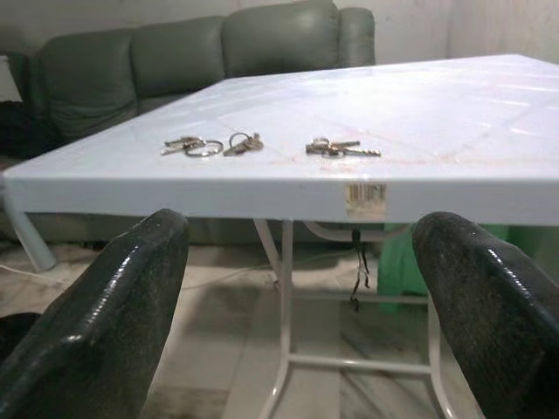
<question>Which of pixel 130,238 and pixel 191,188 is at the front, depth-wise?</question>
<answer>pixel 130,238</answer>
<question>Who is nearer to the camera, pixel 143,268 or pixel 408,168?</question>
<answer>pixel 143,268</answer>
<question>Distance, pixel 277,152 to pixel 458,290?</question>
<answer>0.286 m</answer>
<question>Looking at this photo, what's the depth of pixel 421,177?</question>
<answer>0.274 m</answer>
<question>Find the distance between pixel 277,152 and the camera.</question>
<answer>0.352 m</answer>
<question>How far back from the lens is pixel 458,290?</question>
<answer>0.078 m</answer>
